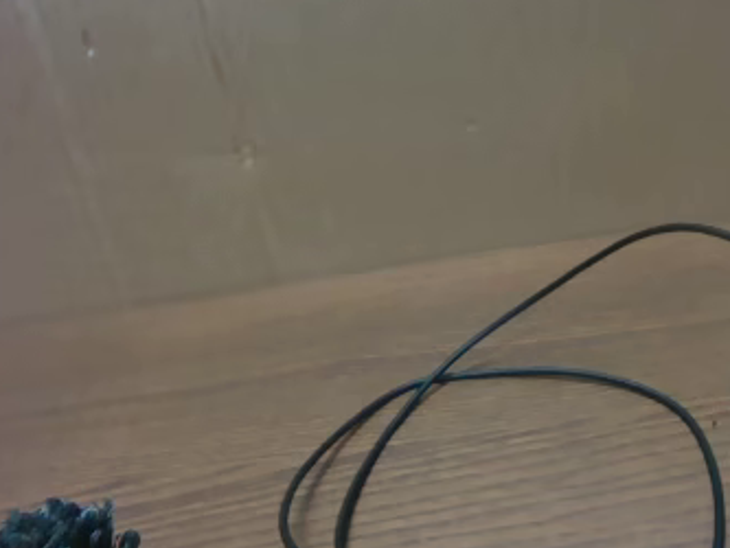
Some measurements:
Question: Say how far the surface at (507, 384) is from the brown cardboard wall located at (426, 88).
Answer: 0.264 metres

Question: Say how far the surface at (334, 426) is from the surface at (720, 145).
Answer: 0.395 metres

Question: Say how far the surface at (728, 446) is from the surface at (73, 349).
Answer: 0.516 metres

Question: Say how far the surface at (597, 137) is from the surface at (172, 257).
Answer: 0.391 metres

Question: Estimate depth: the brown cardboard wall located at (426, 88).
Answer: 0.580 metres

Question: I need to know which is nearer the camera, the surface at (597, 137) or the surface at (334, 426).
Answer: The surface at (334, 426)

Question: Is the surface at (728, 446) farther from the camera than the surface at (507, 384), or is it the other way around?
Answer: The surface at (507, 384)

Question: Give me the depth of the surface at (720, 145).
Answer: 0.566 metres

